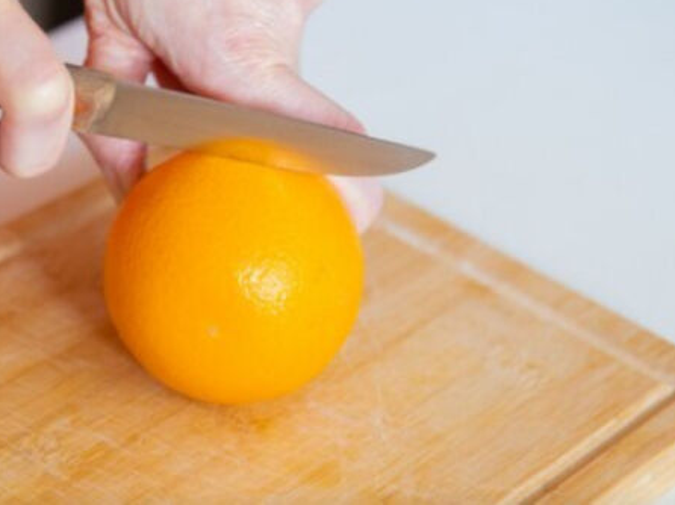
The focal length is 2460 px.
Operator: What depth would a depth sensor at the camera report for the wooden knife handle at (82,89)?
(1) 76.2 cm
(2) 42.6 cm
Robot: (1)
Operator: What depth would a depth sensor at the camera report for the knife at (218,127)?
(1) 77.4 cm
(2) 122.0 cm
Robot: (1)
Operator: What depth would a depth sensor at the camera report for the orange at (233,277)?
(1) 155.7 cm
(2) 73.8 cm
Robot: (2)
